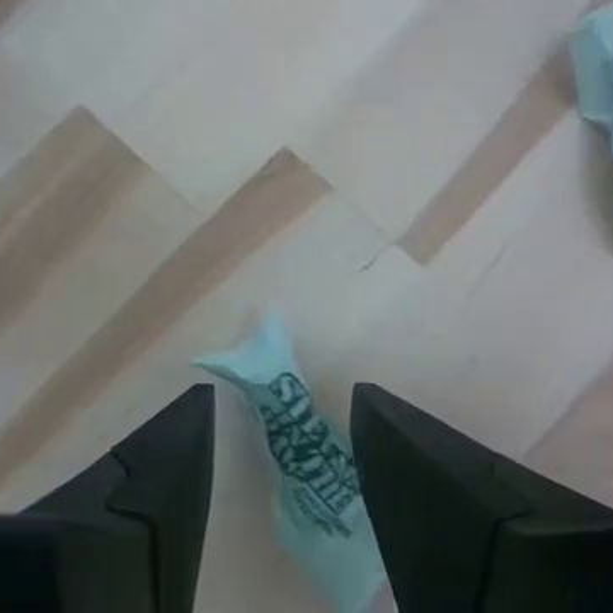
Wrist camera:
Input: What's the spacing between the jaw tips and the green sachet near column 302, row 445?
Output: Roughly 0.5 in.
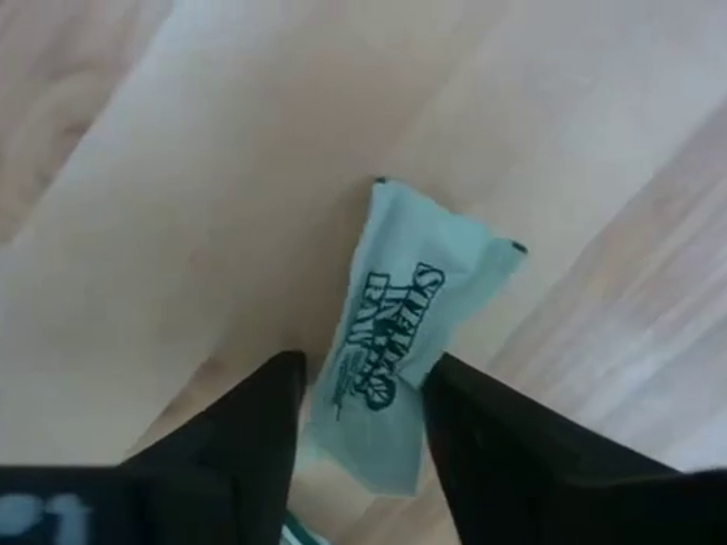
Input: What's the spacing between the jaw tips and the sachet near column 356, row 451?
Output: Roughly 0.7 in.
